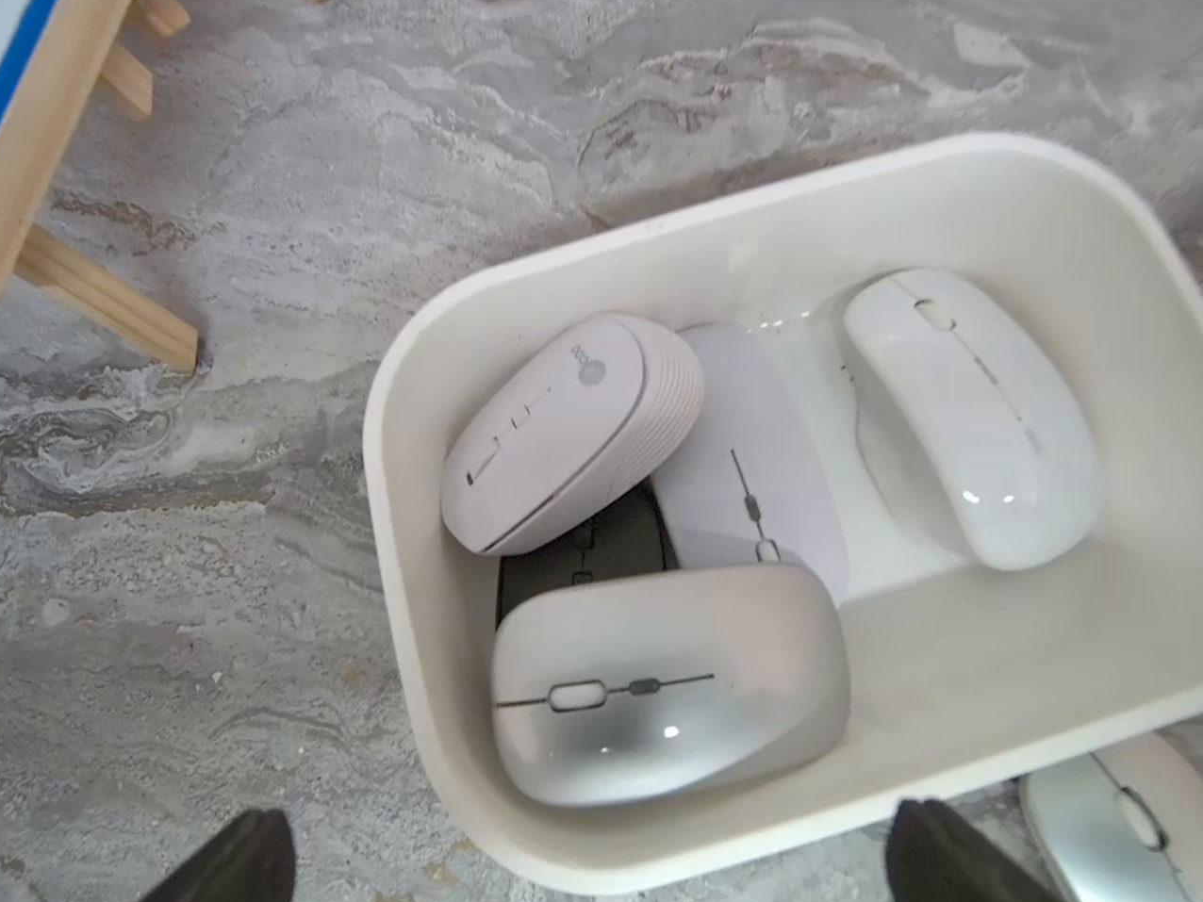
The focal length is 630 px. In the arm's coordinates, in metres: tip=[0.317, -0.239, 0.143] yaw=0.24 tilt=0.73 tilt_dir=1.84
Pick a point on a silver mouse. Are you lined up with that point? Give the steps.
Silver mouse: at (673, 680)
Spot straight below the gripper: (600, 752)
Gap right in the picture ≈ 0.020 m
Gap up in the picture ≈ 0.017 m
Picture right, in the arm's axes = (cos(yaw), sin(yaw)) = (cos(0.24), sin(0.24)) = (0.971, 0.238)
Picture up, in the arm's axes = (-sin(yaw), cos(yaw)) = (-0.238, 0.971)
Move = gap right · picture right + gap up · picture up = 0.020 · (0.971, 0.238) + 0.017 · (-0.238, 0.971) = (0.015, 0.021) m
Goal = tip + move = (0.317, -0.239) + (0.015, 0.021) = (0.332, -0.218) m
Length of the move = √(0.015² + 0.021²) = 0.026 m
Lined up (within 0.02 m)? 0.026 ≥ 0.02, so no
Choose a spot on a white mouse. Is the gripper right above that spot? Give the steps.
White mouse: at (598, 409)
Spot straight below the gripper: (600, 752)
Gap right in the picture ≈ -0.001 m
Gap up in the picture ≈ 0.090 m
Picture right, in the arm's axes = (cos(yaw), sin(yaw)) = (cos(0.24), sin(0.24)) = (0.971, 0.238)
Picture up, in the arm's axes = (-sin(yaw), cos(yaw)) = (-0.238, 0.971)
Move = gap right · picture right + gap up · picture up = -0.001 · (0.971, 0.238) + 0.090 · (-0.238, 0.971) = (-0.022, 0.087) m
Goal = tip + move = (0.317, -0.239) + (-0.022, 0.087) = (0.295, -0.152) m
Length of the move = √((-0.022)² + 0.087²) = 0.090 m
Lined up (within 0.02 m)? 0.090 ≥ 0.02, so no
